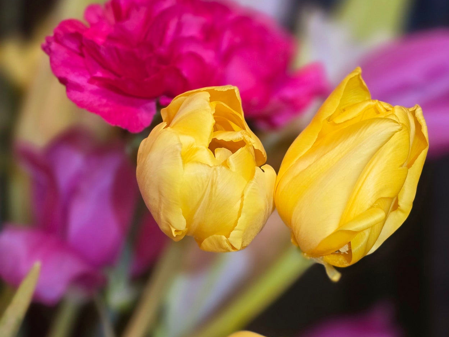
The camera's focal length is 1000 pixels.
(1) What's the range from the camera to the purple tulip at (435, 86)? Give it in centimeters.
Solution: 32.5 cm
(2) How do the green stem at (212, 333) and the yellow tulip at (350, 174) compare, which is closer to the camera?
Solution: the yellow tulip
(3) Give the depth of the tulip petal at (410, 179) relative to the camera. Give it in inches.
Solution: 8.9 in
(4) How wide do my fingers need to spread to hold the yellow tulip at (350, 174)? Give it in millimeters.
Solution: 38 mm
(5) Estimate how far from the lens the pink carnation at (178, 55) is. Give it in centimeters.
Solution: 24.7 cm
